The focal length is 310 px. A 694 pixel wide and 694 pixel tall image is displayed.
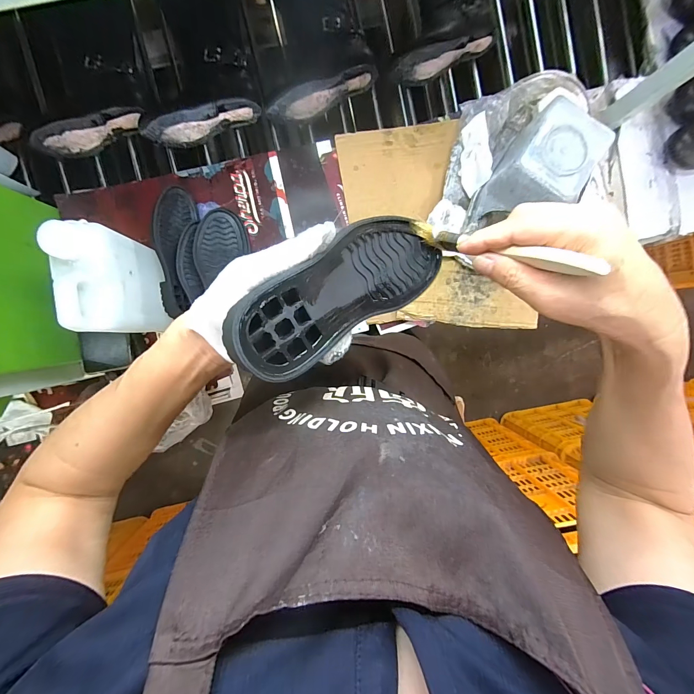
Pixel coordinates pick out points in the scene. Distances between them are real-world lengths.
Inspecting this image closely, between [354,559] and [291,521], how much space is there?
4.0 centimetres

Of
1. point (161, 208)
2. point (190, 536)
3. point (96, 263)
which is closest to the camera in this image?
point (190, 536)

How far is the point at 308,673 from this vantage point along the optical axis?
0.126 metres

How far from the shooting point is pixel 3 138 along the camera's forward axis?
52.5 centimetres

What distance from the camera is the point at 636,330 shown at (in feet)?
0.635

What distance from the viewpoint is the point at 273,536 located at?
15.7 cm

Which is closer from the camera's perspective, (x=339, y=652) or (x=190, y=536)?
(x=339, y=652)

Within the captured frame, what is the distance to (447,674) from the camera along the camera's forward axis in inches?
4.86

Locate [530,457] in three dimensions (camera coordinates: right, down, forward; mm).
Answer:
(586, 352, 1001)

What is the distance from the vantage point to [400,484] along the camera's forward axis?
173mm

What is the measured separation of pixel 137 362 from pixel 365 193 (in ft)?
1.456

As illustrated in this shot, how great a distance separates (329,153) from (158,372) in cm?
47.1

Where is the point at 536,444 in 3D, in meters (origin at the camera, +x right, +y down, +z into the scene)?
(0.667, 0.343, 1.102)

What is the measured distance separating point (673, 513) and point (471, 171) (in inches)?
20.02

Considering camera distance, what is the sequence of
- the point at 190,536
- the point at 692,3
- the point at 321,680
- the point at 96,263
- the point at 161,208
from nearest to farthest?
1. the point at 321,680
2. the point at 190,536
3. the point at 96,263
4. the point at 161,208
5. the point at 692,3

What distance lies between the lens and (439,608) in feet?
0.493

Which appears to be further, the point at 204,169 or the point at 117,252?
the point at 204,169

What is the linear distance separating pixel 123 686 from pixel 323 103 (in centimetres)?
69.3

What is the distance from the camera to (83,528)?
237 millimetres

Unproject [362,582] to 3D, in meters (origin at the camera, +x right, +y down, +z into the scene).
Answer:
(0.007, 0.101, 0.134)

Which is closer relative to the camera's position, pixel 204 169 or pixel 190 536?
pixel 190 536

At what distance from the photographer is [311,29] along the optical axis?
51.2 centimetres

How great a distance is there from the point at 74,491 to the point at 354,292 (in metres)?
0.276
